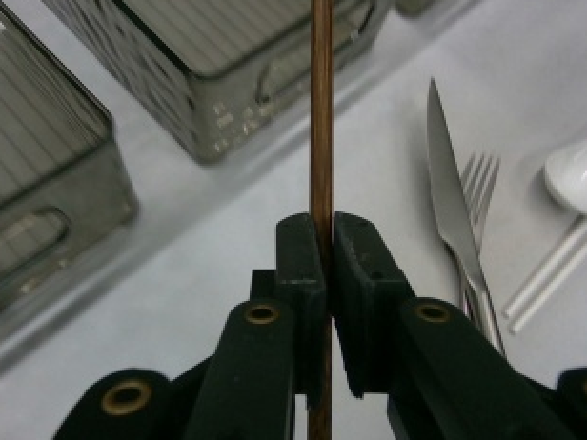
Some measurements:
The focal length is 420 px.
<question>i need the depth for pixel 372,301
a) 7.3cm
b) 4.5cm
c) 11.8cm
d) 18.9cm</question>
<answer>a)</answer>
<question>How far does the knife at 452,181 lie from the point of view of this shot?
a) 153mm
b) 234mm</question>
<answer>b)</answer>
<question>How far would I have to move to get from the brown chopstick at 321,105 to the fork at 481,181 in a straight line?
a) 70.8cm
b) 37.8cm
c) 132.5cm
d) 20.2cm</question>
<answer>d)</answer>
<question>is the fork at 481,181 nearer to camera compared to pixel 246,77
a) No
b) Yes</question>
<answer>a)</answer>
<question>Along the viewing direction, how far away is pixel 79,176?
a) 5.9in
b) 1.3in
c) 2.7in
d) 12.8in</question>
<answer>a)</answer>
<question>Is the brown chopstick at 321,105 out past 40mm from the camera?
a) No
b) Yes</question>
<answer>b)</answer>
